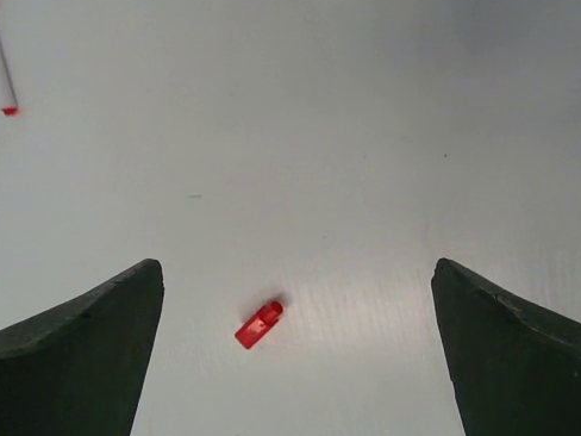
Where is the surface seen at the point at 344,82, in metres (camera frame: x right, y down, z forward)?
(0.027, -0.066, 0.227)

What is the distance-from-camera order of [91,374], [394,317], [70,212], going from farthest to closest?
[70,212]
[394,317]
[91,374]

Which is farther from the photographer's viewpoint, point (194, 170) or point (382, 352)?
point (194, 170)

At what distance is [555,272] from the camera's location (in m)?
0.21

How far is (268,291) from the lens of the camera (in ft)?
0.90

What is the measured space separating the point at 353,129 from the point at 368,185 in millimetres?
29

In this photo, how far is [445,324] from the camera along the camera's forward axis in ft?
0.44

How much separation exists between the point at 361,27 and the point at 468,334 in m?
0.16

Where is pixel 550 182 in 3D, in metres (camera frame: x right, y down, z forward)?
(0.114, -0.015, 0.199)

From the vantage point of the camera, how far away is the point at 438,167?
21.7 cm

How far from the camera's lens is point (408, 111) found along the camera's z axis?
0.713 ft

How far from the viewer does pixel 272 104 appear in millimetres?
246

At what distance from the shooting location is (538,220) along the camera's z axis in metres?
0.20

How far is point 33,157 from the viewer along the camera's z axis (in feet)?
1.09

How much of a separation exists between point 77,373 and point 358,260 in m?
0.17

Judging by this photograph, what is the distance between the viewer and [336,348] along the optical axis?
26.3 centimetres

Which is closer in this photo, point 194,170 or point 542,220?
point 542,220

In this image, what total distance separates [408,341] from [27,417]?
7.88 inches

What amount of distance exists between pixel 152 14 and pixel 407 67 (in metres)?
0.15

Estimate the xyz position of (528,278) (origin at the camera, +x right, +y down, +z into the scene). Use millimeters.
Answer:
(110, 28, 212)

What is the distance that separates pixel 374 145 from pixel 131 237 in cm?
17.4

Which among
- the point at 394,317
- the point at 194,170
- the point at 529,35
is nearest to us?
the point at 529,35

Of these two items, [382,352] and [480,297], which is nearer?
[480,297]
